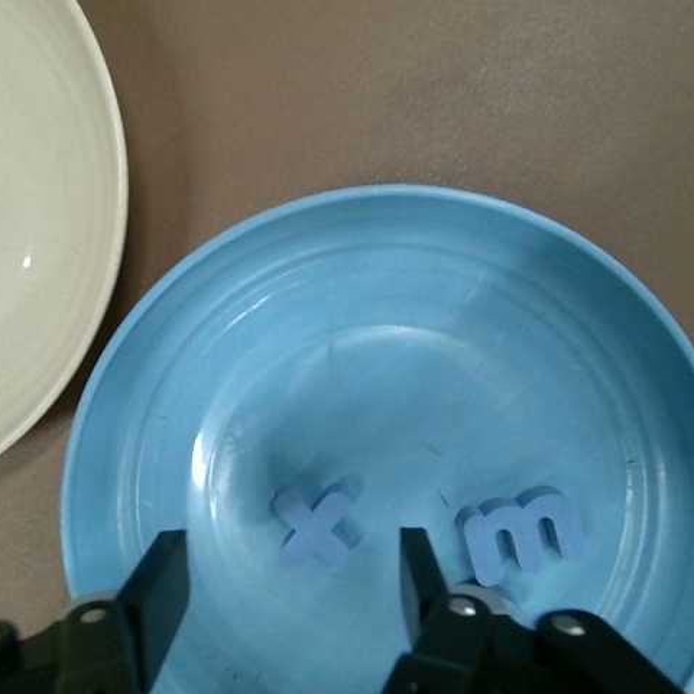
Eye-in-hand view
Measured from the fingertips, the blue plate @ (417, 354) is 7.2 centimetres away.
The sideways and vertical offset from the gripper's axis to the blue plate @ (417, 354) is 3.9 centimetres right and 5.6 centimetres up.
